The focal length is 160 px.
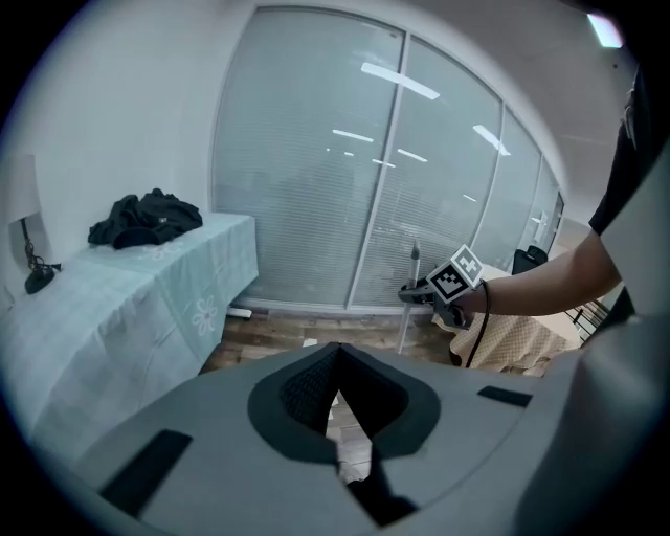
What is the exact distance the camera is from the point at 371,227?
1.071m

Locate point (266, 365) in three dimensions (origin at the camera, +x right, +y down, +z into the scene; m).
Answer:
(-0.037, 0.053, 0.072)

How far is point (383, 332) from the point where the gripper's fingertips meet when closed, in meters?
1.335

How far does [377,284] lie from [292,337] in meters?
0.801

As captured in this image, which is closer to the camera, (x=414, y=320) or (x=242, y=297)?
(x=242, y=297)

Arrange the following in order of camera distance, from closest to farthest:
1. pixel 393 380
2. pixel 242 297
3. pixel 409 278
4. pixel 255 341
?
pixel 393 380 < pixel 409 278 < pixel 255 341 < pixel 242 297

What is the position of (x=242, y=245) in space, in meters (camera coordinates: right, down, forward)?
(-0.529, -0.117, 0.806)

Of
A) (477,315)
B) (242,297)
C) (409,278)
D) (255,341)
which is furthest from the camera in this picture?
(242,297)

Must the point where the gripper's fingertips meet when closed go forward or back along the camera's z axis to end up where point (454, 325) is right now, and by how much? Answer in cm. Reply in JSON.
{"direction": "forward", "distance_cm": 17.6}

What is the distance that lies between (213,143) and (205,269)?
0.837 metres

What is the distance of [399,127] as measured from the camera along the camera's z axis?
2.560ft

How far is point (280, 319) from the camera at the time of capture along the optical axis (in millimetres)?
1187

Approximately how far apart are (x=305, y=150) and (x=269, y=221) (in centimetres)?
49.6

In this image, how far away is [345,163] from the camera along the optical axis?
0.871 metres

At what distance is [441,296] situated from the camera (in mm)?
268

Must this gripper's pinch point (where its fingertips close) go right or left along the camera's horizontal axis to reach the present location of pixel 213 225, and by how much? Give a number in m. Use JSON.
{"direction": "left", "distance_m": 0.589}

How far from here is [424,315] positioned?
1566 mm

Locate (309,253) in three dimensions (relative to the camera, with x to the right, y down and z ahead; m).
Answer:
(-0.196, -0.090, 1.114)

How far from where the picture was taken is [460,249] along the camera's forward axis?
0.249 metres

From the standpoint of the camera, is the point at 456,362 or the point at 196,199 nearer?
the point at 196,199

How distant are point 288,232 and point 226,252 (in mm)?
451

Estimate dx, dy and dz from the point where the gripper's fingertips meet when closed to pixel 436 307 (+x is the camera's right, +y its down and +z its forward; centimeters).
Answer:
(19.8, 3.2, 18.3)

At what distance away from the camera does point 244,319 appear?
1092 mm

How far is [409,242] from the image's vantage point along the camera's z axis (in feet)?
3.848

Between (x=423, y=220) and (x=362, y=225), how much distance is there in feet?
1.611

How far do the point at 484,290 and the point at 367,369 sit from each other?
303mm

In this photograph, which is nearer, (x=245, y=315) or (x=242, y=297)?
(x=245, y=315)
